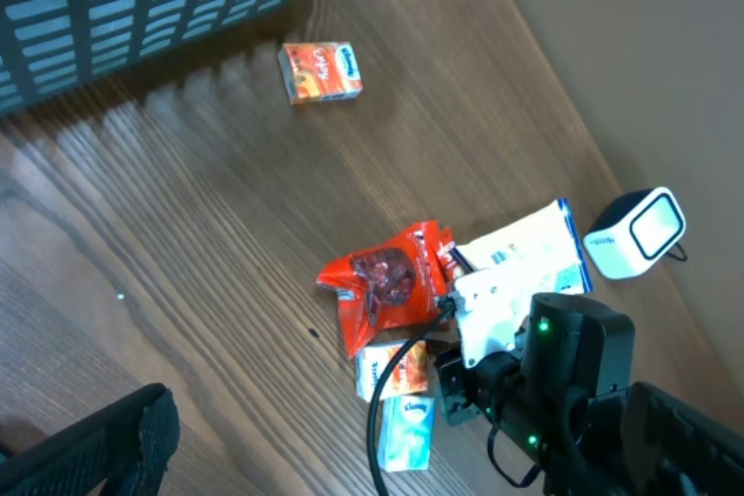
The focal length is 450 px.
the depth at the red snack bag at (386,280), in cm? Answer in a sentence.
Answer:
The distance between the lens and the red snack bag at (386,280) is 42.9cm.
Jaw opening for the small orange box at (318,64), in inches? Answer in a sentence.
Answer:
The span of the small orange box at (318,64) from edge to edge is 3.0in.
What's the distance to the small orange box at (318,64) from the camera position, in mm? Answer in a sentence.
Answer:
The small orange box at (318,64) sits 436mm from the camera.
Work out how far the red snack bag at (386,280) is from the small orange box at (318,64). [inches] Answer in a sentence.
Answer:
In the real scene, the red snack bag at (386,280) and the small orange box at (318,64) are separated by 8.7in, point to point.
